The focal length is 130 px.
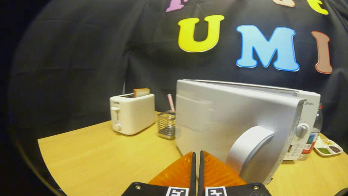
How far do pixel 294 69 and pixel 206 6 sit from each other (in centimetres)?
73.3

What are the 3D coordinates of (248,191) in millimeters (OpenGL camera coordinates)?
(41, -67, -51)

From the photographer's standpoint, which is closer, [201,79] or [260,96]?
[260,96]

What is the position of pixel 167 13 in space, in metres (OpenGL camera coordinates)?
(-0.092, 0.755, -0.831)

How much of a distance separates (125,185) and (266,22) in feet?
3.239

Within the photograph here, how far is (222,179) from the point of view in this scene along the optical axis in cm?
7.9

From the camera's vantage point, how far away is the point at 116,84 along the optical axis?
37.46 inches

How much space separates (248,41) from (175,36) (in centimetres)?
46.0

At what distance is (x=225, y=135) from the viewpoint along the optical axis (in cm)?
16.5

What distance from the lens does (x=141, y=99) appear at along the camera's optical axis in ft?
1.777

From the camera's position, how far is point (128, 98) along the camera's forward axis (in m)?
0.516

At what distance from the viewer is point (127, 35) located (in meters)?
0.922

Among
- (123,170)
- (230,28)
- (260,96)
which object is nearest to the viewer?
(260,96)

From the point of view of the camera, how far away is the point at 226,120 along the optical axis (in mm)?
167

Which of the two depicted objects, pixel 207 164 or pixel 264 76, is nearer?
pixel 207 164

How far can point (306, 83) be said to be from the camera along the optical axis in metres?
0.399

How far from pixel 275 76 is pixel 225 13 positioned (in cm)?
54.0
